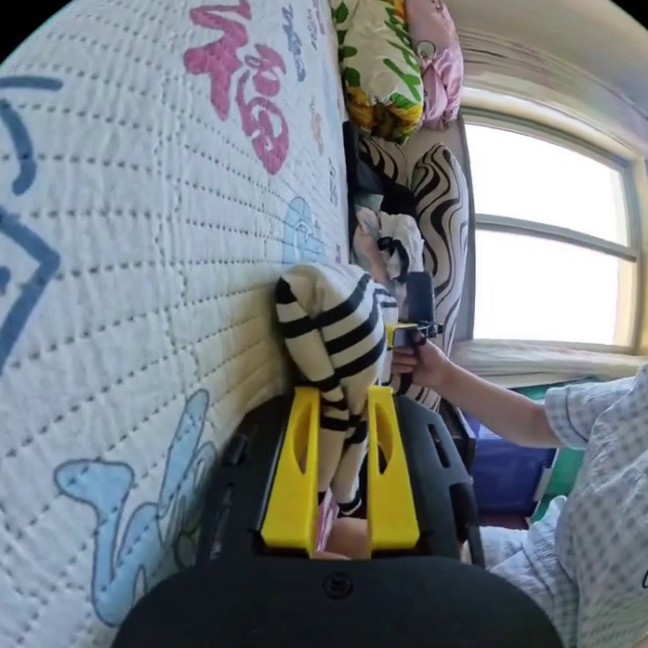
Operator: Pixel <150, 507> vs pixel <284, 429>, which is nearer the lens?
Robot: pixel <150, 507>
Operator: Range to pixel <157, 431>? (in mm)
Robot: 68 millimetres
Operator: Compute the norm of the vector from pixel <150, 507> to pixel <157, 431>. (in mm)
Robot: 24 millimetres
